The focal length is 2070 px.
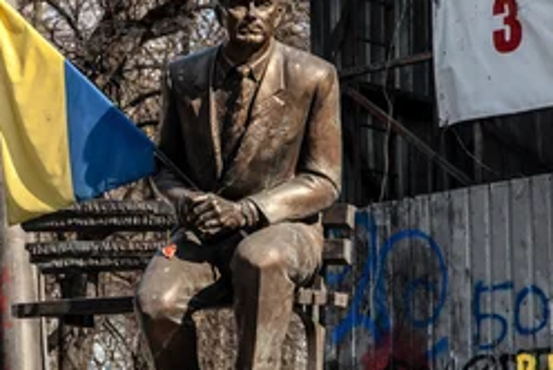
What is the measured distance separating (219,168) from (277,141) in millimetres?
175

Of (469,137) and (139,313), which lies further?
(469,137)

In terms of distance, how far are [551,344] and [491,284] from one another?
73cm

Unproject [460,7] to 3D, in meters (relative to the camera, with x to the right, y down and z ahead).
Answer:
(1.36, -1.31, 15.40)

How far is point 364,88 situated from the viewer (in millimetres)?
16633

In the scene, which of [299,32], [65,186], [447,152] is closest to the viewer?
[65,186]

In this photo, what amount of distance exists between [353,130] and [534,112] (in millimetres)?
1430

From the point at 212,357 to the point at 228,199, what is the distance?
41.1 feet

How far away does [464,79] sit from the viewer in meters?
15.3

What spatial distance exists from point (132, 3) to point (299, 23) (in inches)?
92.0

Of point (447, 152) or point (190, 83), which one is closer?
point (190, 83)

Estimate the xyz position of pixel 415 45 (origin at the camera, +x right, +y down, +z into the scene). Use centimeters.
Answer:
(116, -116, 1727)

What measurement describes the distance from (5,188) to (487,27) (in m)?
5.82

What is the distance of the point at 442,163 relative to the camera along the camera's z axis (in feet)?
50.6

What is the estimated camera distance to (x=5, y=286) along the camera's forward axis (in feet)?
33.9

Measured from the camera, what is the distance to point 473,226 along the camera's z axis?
14854 mm

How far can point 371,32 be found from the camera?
56.1 feet

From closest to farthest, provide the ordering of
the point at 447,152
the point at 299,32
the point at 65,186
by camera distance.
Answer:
the point at 65,186, the point at 447,152, the point at 299,32

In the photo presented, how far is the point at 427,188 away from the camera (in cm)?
1673

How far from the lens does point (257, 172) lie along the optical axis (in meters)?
5.55

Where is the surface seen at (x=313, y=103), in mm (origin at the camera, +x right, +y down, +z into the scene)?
(99, -219, 5593)

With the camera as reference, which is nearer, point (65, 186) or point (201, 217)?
point (201, 217)

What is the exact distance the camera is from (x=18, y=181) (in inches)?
404
